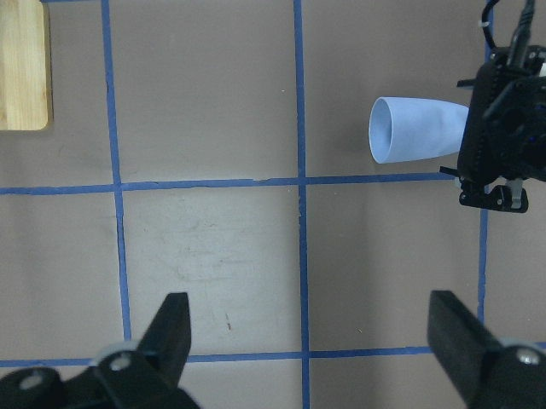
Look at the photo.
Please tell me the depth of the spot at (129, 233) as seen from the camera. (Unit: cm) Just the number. 52.0
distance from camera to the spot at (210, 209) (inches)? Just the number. 20.4
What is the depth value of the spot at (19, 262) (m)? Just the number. 0.522
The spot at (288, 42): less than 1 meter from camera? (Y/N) Y
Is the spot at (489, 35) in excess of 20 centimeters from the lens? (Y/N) Y
